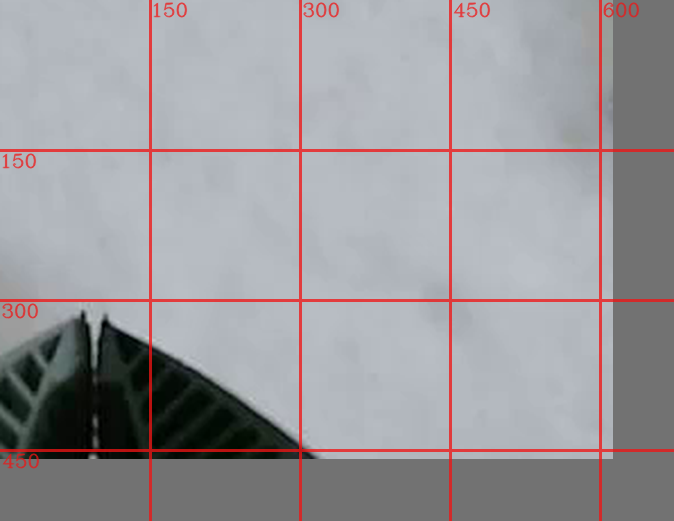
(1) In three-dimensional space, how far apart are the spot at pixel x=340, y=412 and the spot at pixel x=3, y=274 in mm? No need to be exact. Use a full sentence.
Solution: The vector from the spot at pixel x=340, y=412 to the spot at pixel x=3, y=274 has a length of 72mm.
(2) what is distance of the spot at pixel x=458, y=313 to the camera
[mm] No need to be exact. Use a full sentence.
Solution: The spot at pixel x=458, y=313 appears at a camera distance of 212mm.
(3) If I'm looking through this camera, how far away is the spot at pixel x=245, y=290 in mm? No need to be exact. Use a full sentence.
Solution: The photo places the spot at pixel x=245, y=290 at a depth of 206mm.
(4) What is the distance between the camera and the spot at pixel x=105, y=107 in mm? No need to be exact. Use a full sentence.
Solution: The distance between the lens and the spot at pixel x=105, y=107 is 203mm.
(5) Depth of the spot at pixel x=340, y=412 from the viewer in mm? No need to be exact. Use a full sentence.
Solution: As far as I can tell, the spot at pixel x=340, y=412 is 208mm from the camera.
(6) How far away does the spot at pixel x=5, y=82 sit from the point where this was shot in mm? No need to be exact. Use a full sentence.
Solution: The distance between the lens and the spot at pixel x=5, y=82 is 200mm.
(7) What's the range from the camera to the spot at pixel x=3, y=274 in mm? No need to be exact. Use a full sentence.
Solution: As far as I can tell, the spot at pixel x=3, y=274 is 199mm from the camera.
